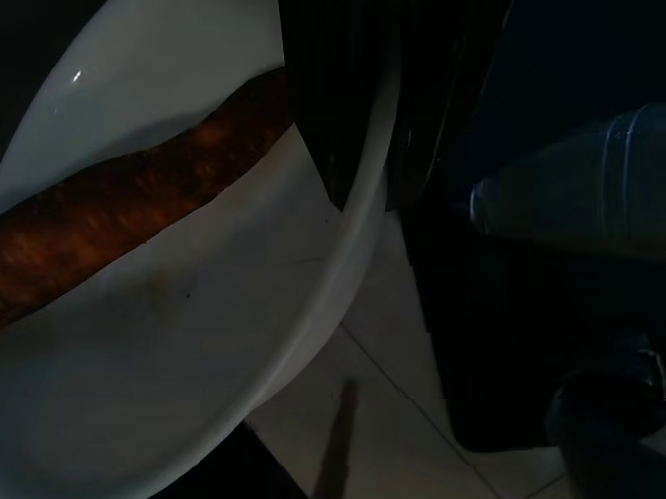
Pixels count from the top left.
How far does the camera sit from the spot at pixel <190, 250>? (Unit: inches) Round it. About 6 inches from the camera.
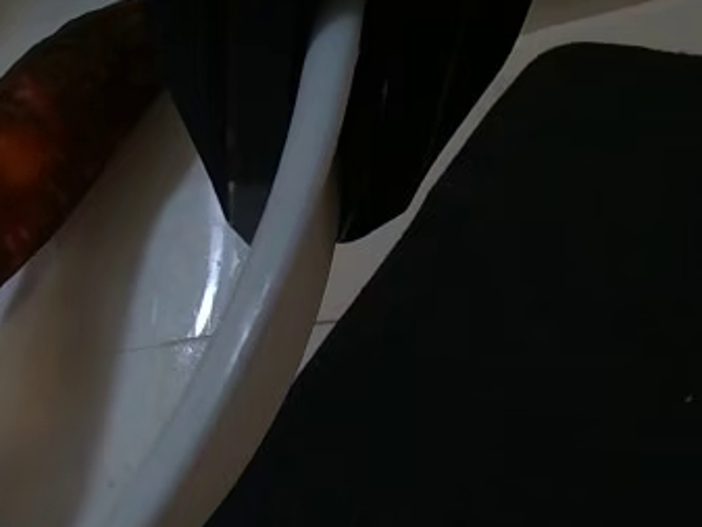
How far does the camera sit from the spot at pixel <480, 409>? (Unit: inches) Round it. About 13 inches from the camera.
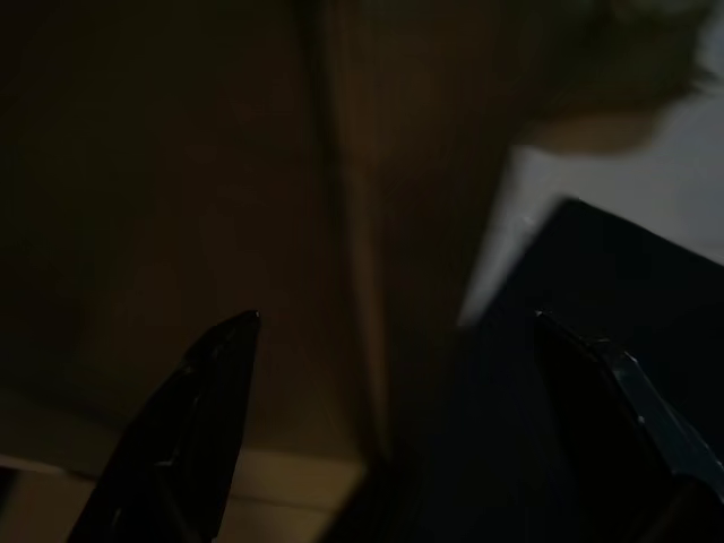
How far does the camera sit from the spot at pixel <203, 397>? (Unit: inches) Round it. About 3 inches from the camera.
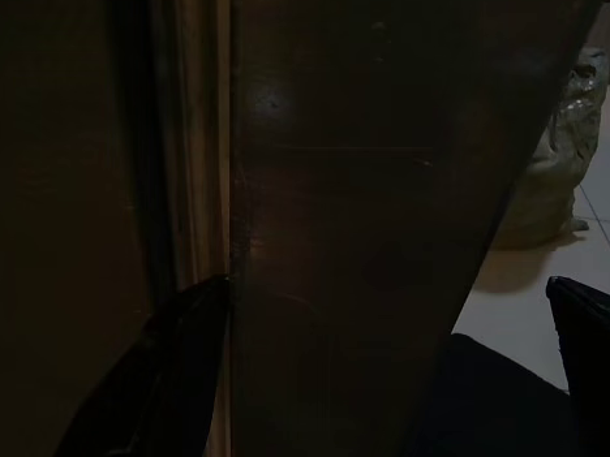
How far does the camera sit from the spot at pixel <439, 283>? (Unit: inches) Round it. About 4 inches from the camera.
